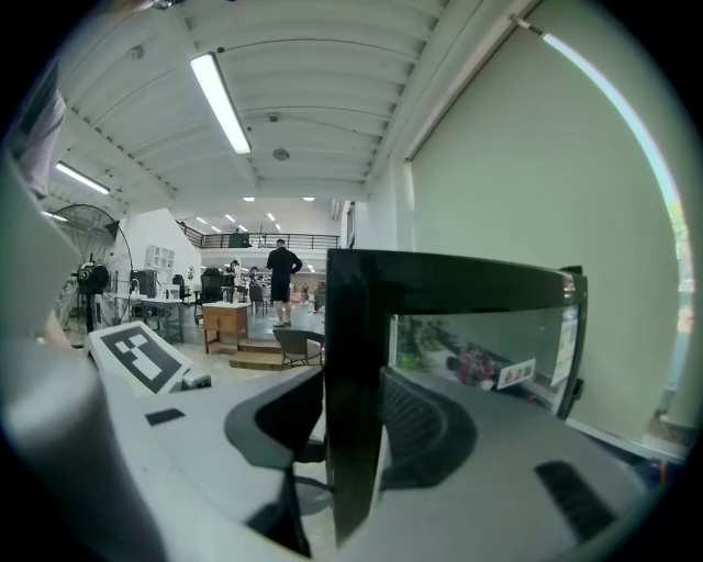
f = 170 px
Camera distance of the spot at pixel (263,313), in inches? approximately 159.4 inches
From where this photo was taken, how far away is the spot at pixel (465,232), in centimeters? approximately 99.1 centimeters
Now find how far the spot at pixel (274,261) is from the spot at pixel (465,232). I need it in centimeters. approximately 277.0 centimeters
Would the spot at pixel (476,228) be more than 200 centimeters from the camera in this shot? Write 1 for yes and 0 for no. 0
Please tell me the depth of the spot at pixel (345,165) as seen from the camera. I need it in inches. approximately 87.3 inches
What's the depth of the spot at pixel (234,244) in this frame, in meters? approximately 5.077 meters
